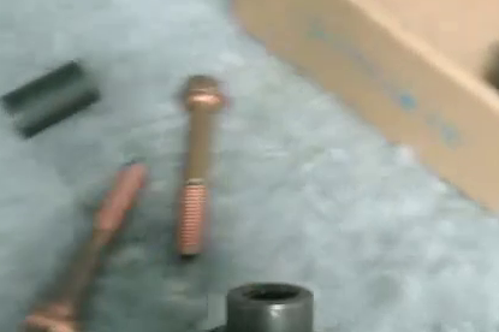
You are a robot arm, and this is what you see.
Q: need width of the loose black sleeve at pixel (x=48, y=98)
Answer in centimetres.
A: ~1.9cm
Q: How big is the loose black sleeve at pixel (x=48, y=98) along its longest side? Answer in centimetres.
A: ~3.4cm
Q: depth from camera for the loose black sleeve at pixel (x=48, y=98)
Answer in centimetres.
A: ~20.8cm
